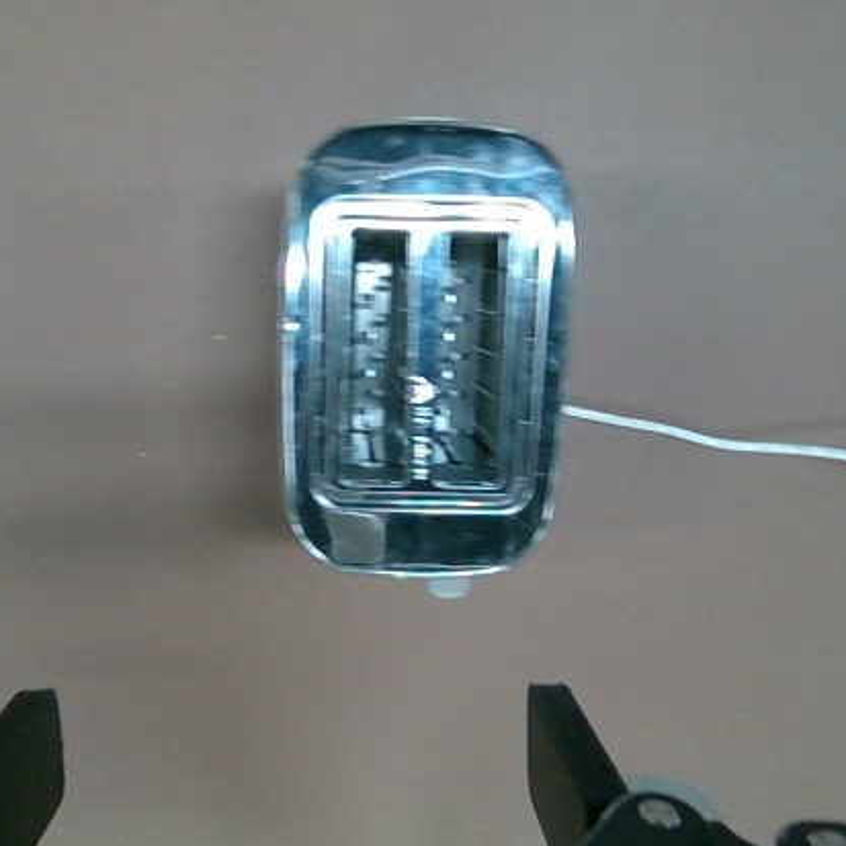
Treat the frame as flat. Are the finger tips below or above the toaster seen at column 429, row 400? Below.
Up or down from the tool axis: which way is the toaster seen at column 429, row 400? up
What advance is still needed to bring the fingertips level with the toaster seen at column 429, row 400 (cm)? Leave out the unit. 27.3
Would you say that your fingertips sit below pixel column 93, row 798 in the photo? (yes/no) No.
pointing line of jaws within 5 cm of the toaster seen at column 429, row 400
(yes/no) No.
